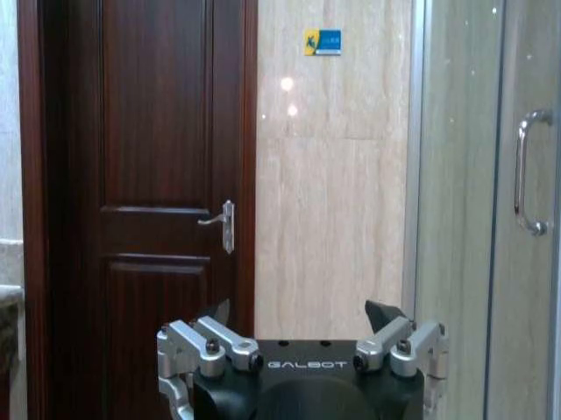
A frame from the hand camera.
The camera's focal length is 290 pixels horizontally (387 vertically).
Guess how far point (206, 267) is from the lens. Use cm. 111.5 centimetres
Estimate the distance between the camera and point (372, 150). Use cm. 97.2 centimetres
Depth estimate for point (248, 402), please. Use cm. 11.7 centimetres
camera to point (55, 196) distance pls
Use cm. 105.8 centimetres
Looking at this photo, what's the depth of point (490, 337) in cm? 58.1 centimetres
